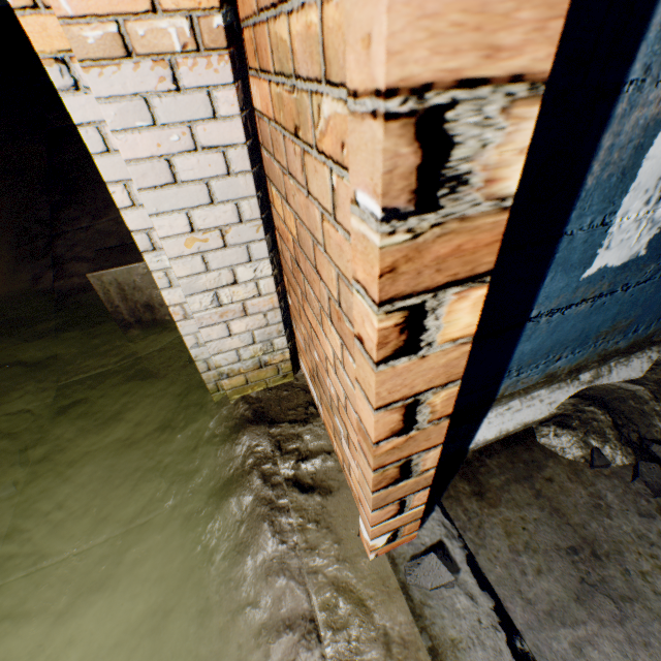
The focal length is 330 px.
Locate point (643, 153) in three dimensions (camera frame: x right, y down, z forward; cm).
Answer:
(81, -46, 85)

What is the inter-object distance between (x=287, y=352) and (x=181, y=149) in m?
0.96

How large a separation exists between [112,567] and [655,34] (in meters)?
2.41

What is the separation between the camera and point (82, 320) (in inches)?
101

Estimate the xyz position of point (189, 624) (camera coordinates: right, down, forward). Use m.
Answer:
(-0.51, 1.06, 1.19)

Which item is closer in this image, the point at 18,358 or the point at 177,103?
the point at 177,103

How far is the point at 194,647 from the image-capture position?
3.74ft

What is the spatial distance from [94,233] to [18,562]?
243 cm

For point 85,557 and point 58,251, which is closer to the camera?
point 85,557

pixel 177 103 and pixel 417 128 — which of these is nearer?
pixel 417 128

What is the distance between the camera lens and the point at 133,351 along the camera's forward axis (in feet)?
8.09

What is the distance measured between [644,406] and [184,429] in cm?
224

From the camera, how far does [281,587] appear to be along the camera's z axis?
3.60 ft

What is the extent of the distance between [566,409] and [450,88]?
63.5 inches

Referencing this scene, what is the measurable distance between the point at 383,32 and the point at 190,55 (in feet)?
2.77

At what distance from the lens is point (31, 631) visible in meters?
1.32

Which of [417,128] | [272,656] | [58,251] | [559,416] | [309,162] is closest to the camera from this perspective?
[417,128]

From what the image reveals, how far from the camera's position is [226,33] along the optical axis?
2.82 feet

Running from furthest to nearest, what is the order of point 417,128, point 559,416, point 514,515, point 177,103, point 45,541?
point 45,541
point 559,416
point 514,515
point 177,103
point 417,128

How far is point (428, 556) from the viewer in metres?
1.08

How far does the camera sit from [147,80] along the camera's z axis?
847 mm

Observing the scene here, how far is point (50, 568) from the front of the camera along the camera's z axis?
4.87 feet

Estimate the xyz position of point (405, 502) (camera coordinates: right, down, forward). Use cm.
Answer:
(21, 48, 92)
